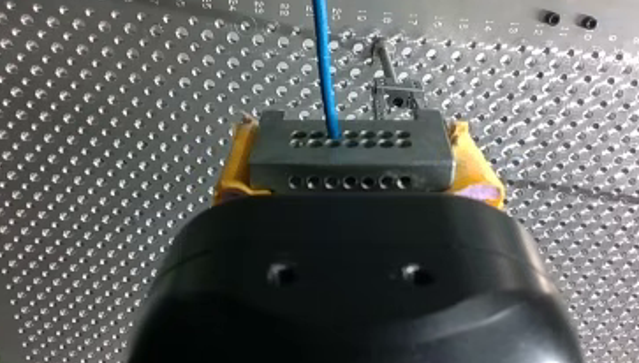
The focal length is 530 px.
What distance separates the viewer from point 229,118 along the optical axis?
45.5 centimetres

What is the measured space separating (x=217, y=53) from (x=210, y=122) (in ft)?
0.199

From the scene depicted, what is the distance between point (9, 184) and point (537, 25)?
477 millimetres

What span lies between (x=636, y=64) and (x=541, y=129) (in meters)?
0.087

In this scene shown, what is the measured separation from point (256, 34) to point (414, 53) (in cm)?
12.8

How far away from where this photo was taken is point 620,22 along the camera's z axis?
408 millimetres

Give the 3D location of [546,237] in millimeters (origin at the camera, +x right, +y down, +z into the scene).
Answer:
(220, 54, 506)

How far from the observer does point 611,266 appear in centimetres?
52.0

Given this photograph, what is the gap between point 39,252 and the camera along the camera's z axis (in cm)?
52.8

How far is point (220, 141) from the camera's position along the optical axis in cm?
46.6

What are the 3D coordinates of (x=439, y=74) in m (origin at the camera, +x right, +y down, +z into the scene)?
(0.098, -0.088, 0.431)

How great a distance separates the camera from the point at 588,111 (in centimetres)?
44.7

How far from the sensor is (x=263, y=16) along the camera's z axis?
16.28 inches

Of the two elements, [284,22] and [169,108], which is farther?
[169,108]

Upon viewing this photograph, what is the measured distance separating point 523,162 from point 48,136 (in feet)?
1.378

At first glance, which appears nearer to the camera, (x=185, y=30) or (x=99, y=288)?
(x=185, y=30)

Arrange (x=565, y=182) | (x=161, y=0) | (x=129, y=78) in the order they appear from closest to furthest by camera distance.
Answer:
(x=161, y=0)
(x=129, y=78)
(x=565, y=182)

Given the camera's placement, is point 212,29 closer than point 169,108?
Yes

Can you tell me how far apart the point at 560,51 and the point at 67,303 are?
20.88 inches

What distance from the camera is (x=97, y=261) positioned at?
0.532 m

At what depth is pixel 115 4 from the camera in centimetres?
41.2

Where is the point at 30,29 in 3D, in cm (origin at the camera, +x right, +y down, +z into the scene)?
(-22.7, -12.0, 42.3)

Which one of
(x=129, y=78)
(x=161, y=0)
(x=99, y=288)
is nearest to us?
(x=161, y=0)
